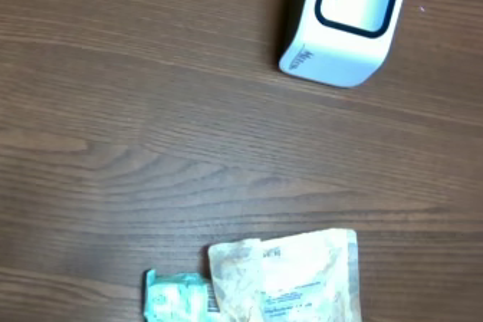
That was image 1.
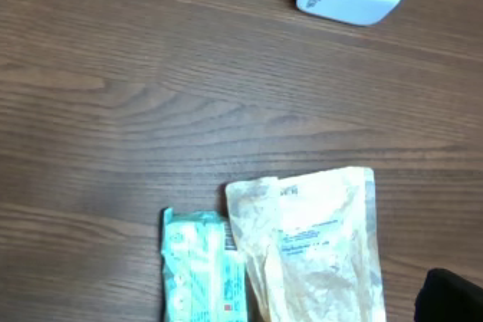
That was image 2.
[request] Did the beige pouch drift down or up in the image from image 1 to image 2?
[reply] Up.
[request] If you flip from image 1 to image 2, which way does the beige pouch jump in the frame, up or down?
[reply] Up.
